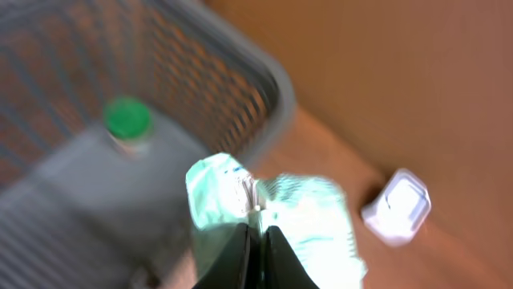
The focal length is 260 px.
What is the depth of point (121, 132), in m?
0.40
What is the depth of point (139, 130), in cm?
40.5
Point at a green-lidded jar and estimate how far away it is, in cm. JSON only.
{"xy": [127, 115], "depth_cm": 40.8}
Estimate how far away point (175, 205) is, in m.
0.45
